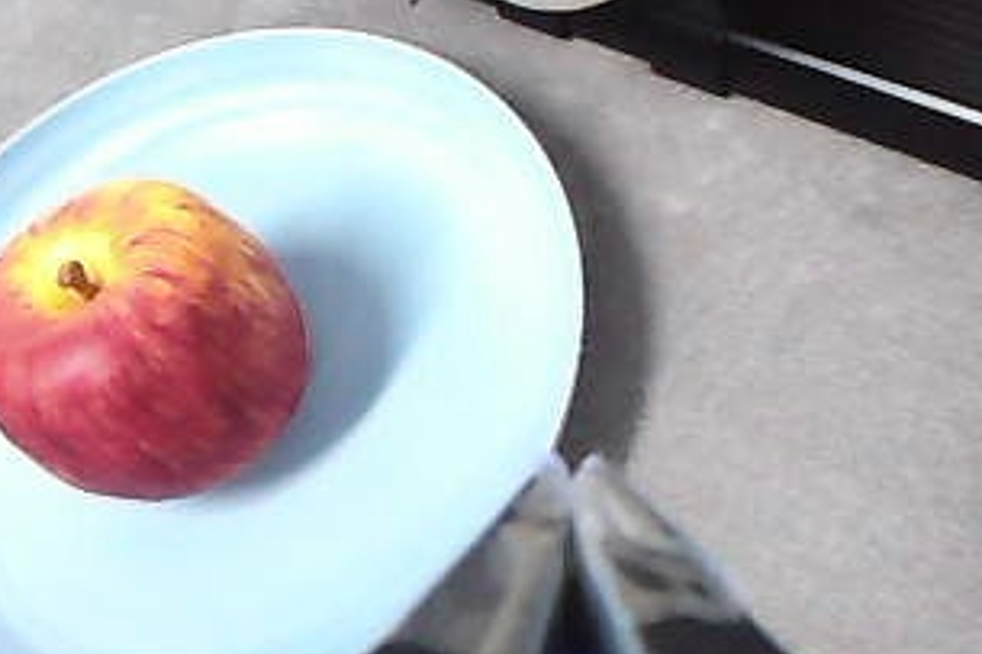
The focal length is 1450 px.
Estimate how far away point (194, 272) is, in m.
0.326
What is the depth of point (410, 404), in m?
0.362
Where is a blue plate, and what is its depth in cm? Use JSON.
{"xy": [85, 633], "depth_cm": 35.1}
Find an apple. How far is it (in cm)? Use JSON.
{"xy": [136, 346], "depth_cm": 31.5}
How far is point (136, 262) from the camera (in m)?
0.324
